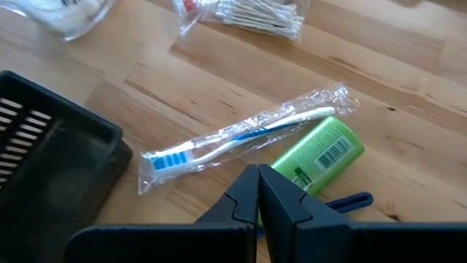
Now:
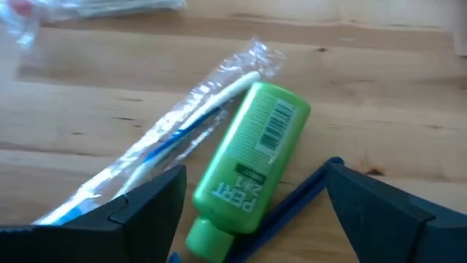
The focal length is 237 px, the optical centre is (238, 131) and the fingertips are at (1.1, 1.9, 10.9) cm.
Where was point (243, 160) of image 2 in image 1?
[302, 166]
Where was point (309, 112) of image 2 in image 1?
[361, 152]
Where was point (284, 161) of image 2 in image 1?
[329, 180]
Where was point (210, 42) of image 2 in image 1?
[307, 72]
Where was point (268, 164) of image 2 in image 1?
[318, 176]
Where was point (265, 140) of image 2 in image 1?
[322, 159]
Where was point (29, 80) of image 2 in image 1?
[175, 55]
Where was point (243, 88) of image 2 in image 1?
[319, 116]
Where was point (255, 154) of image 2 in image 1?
[312, 166]
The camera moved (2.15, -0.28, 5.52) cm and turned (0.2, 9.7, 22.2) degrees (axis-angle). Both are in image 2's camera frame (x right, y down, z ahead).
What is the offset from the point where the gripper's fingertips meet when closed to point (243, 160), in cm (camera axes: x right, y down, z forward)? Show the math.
In image 1: (302, 166)
Lens distortion: small
Without the rotation = (302, 166) rotated by (-0.2, -9.7, -22.2) degrees = (270, 147)
Parallax in x = 270 - 243 = 27 px
Pixels from centre = 270 - 238 = 32 px
Depth = (focal length · move right - pixels from centre · move ahead) / parallax = (237 · 2.15 - 32 · 5.52) / 27 = (509.55 - 176.64) / 27 = 332.91 / 27 = 12.3 cm
Right of the camera = (x - centre x) · depth / focal length = (243 - 238) · 12.3 / 237 = 0.3 cm
Down from the camera = (y - centre y) · depth / focal length = (160 - 131) · 12.3 / 237 = 1.5 cm
From the fingertips = (right, down, depth) - fingertips = (0.3, 1.5, 12.3) - (1.1, 1.9, 10.9) = (-0.8, -0.4, 1.4) cm
If I closed now, would that point be between the fingertips? maybe
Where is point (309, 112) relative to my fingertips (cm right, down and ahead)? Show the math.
In image 1: (361, 152)
Lens distortion: small
Without the rotation = (361, 152) rotated by (-0.2, -9.7, -22.2) degrees = (314, 114)
Parallax in x = 314 - 309 = 5 px, too small to triangulate
Estimated depth ≈ 13.8 cm
Right of the camera = (x - centre x) · depth / focal length = (309 - 238) · 13.8 / 237 = 4.1 cm
Down from the camera = (y - centre y) · depth / focal length = (112 - 131) · 13.8 / 237 = -1.1 cm
From the fingertips = (right, down, depth) - fingertips = (4.1, -1.1, 13.8) - (1.1, 1.9, 10.9) = (3.0, -3.0, 2.9) cm
If I closed now, would that point be between the fingertips? no
